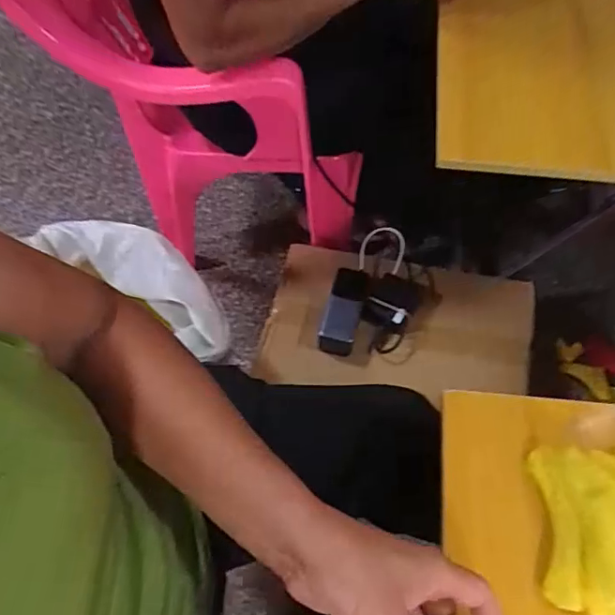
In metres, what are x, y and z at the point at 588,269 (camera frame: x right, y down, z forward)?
(0.528, -0.072, 0.948)

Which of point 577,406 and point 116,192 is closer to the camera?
point 577,406

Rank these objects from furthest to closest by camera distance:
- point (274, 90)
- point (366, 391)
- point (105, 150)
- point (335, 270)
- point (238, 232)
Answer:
point (105, 150) > point (238, 232) > point (335, 270) > point (274, 90) > point (366, 391)

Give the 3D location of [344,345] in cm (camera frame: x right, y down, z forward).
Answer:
(5.8, 5.8, 79.5)

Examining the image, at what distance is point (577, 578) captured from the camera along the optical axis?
0.346 metres

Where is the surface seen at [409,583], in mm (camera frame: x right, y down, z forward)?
(56, 150, 281)

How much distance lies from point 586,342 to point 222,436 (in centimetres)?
87.7

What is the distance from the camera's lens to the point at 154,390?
0.325 meters

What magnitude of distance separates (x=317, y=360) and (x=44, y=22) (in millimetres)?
547

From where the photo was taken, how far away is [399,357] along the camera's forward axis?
2.631ft

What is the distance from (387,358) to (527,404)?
1.265ft

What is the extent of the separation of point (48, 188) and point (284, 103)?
0.816 m

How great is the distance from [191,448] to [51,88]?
1.408 meters

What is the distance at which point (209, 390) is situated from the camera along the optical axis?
34.3cm

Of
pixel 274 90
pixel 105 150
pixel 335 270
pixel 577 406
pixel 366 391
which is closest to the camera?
pixel 577 406

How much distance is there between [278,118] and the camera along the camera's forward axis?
0.701m

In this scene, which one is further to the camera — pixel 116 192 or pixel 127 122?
pixel 116 192

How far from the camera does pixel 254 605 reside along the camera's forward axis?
2.615ft

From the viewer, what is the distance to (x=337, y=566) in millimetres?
278

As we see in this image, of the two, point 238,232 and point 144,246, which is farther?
point 238,232

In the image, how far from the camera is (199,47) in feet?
2.087

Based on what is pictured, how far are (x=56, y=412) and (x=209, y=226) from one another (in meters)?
0.975

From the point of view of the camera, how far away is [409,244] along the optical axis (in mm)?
1079
